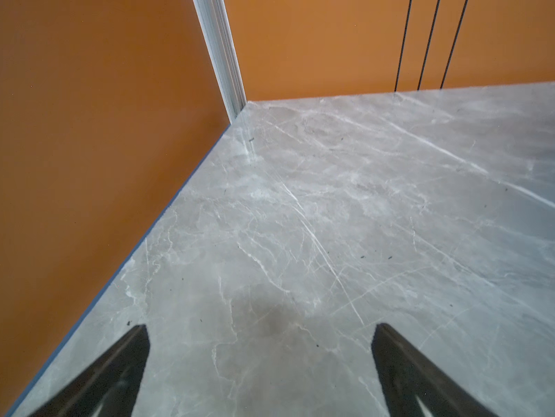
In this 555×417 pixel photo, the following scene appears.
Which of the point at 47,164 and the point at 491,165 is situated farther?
the point at 491,165

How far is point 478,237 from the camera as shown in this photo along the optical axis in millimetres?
232

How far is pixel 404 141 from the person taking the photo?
1.134 feet

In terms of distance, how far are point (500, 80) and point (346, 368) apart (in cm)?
50.1

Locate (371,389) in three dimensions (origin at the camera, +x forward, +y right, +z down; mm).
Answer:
(169, 65, 118)

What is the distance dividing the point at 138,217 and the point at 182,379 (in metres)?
0.23

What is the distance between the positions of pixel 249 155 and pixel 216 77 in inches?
8.47

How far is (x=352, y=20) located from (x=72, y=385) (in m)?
0.53

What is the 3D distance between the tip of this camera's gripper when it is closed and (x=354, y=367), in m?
0.12

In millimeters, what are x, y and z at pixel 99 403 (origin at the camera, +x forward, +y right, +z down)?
(64, -51, 52)

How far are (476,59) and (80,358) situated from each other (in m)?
0.66

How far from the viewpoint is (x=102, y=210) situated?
28.9cm

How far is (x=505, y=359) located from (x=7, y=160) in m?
0.43

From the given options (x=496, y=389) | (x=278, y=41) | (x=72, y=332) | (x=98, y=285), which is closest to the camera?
(x=496, y=389)

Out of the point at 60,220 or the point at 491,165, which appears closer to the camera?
the point at 60,220

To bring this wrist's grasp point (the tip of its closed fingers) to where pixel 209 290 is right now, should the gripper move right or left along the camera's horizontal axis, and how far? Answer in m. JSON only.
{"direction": "left", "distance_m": 0.064}

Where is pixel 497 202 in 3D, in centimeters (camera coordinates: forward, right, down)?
(25.4, 22.2, -0.6)

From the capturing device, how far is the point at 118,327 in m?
0.23

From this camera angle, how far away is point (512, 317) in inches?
7.33

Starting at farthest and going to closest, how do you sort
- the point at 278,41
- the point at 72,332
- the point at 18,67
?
the point at 278,41
the point at 72,332
the point at 18,67

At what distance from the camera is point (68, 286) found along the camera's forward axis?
255mm

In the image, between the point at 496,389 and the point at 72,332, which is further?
the point at 72,332

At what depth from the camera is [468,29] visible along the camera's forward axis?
14.96 inches

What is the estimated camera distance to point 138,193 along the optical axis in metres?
0.34

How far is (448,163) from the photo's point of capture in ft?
0.99

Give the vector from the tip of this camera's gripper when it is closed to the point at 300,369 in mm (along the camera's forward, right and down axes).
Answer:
(88, 24, 66)

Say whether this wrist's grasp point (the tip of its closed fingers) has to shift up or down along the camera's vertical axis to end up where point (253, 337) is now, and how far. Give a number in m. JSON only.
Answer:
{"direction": "down", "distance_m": 0.054}
